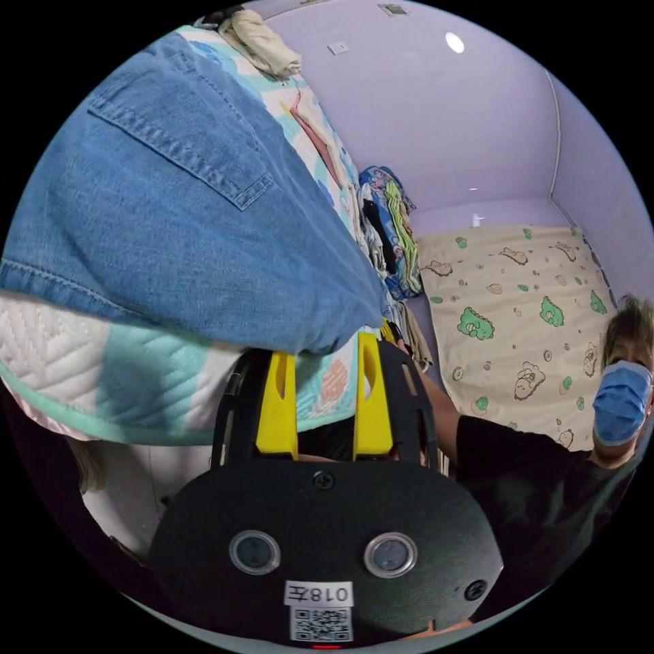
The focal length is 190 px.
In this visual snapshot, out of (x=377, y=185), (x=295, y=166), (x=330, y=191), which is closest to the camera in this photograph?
(x=295, y=166)

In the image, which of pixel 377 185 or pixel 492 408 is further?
pixel 377 185

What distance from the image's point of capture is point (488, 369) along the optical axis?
3.768 feet

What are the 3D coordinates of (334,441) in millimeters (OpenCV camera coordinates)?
(15, 313, 506)

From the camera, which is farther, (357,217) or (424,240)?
(424,240)

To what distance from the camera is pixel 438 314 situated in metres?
1.41

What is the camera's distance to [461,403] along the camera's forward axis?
120.5cm

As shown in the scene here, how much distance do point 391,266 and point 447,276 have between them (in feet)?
3.00

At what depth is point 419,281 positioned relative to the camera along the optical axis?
1617mm

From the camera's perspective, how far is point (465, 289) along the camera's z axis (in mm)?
1368

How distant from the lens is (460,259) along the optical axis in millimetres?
1489

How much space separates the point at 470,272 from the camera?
4.580 ft

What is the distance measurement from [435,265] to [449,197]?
1089mm

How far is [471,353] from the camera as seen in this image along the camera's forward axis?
124.3 centimetres

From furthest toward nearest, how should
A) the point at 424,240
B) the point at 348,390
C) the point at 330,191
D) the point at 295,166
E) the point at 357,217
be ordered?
the point at 424,240 > the point at 357,217 > the point at 330,191 > the point at 348,390 > the point at 295,166

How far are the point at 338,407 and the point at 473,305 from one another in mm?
1530

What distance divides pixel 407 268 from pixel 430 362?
2.338ft

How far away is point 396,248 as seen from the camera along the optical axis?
3.811 feet

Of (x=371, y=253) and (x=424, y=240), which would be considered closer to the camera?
(x=371, y=253)

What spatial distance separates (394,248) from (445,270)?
74.2cm

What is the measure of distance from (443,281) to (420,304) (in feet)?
0.99

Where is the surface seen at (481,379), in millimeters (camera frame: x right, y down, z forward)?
(1166, 350, 1160)

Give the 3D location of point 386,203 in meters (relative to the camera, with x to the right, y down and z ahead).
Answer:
(0.483, -1.083, 1.350)
